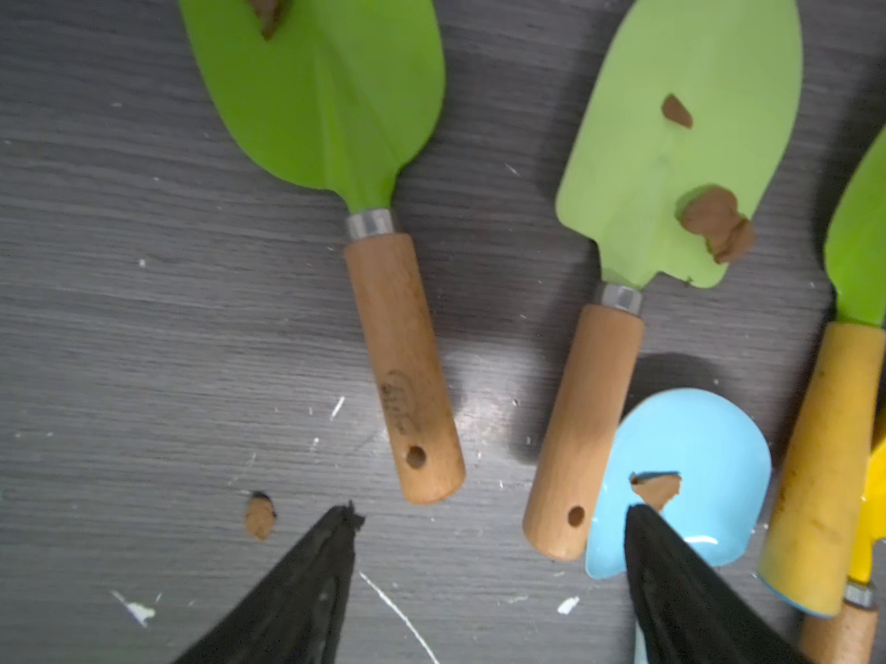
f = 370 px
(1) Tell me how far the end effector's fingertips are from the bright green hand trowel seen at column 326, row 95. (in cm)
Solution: 12.3 cm
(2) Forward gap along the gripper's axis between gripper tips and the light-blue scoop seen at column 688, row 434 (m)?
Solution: 0.046 m
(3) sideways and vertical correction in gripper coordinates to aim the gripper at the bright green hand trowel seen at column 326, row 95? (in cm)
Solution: Left: 4.7 cm / up: 9.4 cm
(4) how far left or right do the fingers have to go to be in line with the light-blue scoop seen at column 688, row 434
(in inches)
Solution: Right: 3.1 in
